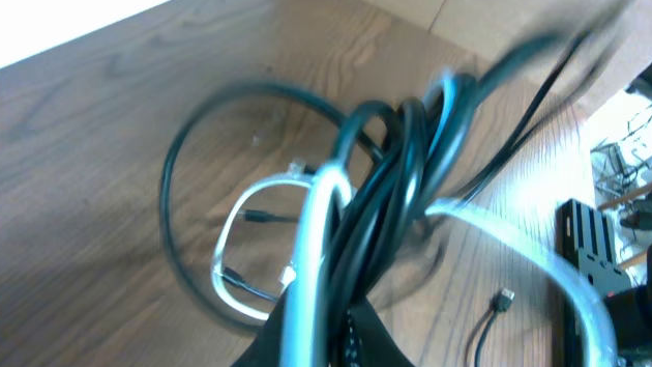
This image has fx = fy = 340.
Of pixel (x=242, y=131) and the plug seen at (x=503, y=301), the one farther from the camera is pixel (x=242, y=131).
